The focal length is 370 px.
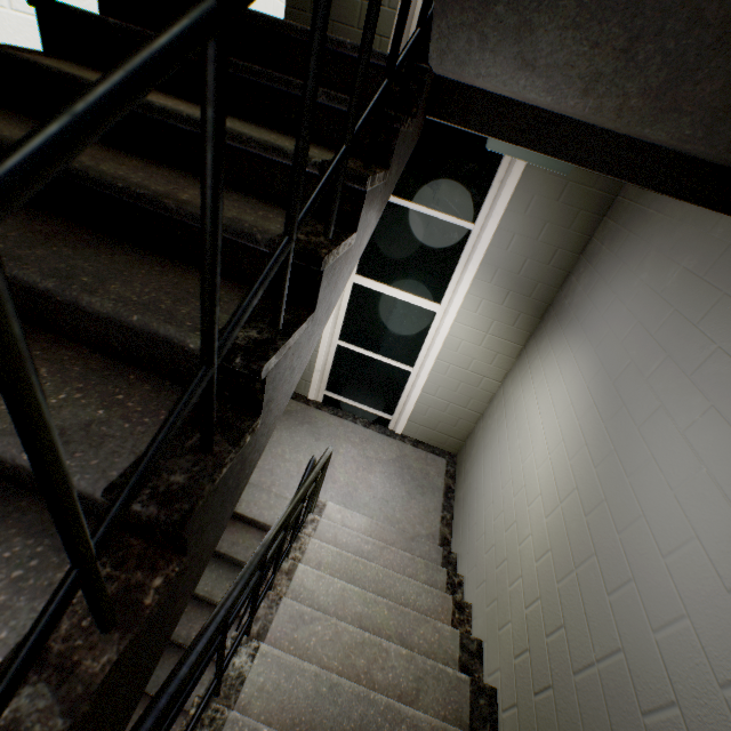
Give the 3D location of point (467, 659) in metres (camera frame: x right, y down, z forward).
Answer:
(0.65, 1.88, 2.34)

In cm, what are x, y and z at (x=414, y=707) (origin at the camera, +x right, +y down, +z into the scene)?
(26, 182, 194)

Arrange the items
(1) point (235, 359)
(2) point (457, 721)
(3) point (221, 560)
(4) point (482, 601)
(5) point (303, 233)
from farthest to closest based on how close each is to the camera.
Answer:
1. (3) point (221, 560)
2. (4) point (482, 601)
3. (2) point (457, 721)
4. (5) point (303, 233)
5. (1) point (235, 359)

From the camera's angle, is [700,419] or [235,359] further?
[700,419]

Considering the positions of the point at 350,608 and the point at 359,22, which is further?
the point at 359,22

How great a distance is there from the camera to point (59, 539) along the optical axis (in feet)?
2.50

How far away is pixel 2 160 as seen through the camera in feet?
0.88

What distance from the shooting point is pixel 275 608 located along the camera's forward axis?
2137 mm

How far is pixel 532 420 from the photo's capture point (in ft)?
9.69

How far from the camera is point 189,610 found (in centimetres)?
317

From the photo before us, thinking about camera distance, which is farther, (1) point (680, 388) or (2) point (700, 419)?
(1) point (680, 388)

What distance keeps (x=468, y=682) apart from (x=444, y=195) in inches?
145

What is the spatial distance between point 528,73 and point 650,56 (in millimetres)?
347

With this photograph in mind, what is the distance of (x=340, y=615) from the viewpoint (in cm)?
235

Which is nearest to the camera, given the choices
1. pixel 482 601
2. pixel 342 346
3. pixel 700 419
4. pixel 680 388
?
pixel 700 419

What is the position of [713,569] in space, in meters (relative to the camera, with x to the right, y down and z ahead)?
(1.15, 0.67, 1.21)

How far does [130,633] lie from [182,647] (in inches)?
129

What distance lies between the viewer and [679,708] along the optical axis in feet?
3.78

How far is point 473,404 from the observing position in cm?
434

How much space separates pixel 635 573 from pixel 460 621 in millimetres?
1623

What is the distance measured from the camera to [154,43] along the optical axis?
0.35 m

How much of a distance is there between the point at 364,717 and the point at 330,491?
220 cm

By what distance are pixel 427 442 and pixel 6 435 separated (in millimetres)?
4458
